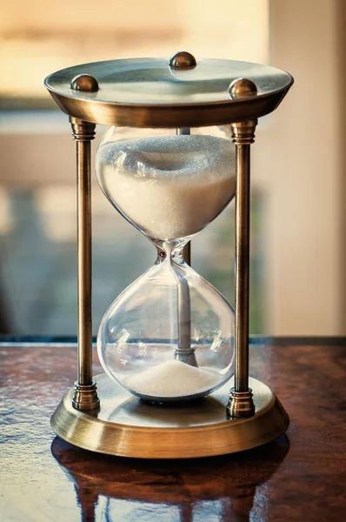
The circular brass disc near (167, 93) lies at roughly 595 mm from the camera.
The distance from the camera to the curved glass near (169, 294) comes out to 638 mm.
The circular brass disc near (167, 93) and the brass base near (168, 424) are 138 mm apart.
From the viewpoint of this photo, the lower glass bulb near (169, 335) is 644 mm away.
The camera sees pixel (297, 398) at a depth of 696 mm.
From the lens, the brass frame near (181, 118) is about 586 mm away.
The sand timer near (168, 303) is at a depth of 639 mm.
